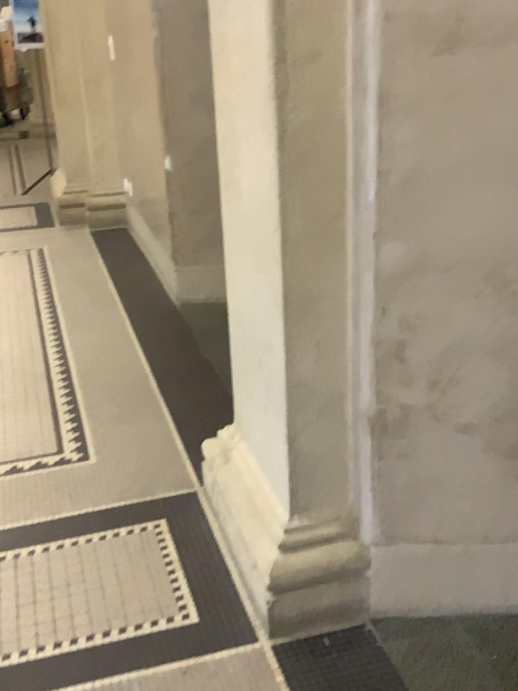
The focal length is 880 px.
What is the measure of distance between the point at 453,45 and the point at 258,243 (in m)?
0.62

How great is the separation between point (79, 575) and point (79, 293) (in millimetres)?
2527

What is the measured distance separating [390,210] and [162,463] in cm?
149

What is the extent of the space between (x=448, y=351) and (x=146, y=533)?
1.14 meters

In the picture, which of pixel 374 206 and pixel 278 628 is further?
pixel 278 628

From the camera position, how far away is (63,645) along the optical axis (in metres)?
2.20

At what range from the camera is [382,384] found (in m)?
2.01

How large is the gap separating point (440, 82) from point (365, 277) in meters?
0.43

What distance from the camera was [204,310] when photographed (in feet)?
14.4

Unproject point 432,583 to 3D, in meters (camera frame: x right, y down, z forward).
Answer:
(0.43, 0.59, 2.22)

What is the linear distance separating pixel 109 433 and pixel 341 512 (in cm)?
129

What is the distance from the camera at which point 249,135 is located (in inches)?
78.3

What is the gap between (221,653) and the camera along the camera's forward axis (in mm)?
2149

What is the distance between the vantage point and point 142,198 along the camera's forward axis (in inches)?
191

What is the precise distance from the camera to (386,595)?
223cm

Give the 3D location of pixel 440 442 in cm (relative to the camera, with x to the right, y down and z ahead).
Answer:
(42, 23, 207)

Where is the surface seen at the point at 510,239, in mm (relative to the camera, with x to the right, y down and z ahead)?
(539, -227, 1882)

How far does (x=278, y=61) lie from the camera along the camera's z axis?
5.89 feet

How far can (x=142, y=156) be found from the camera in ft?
15.5
